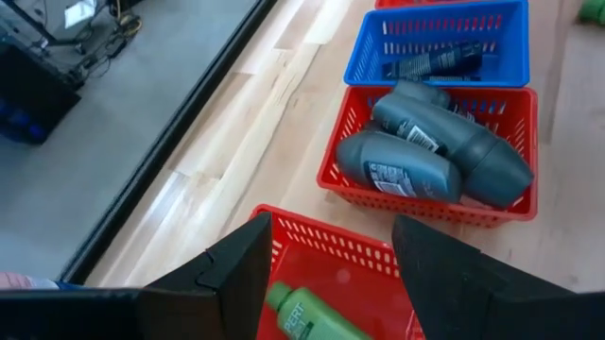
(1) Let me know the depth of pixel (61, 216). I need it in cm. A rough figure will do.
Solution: ~187 centimetres
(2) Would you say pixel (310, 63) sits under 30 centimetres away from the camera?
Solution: nope
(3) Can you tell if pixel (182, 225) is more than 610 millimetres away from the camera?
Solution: nope
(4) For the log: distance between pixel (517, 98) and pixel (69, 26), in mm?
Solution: ~4324 millimetres
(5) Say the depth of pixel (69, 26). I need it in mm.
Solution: ~3255 millimetres
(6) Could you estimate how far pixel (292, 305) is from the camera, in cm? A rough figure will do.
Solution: ~24 centimetres
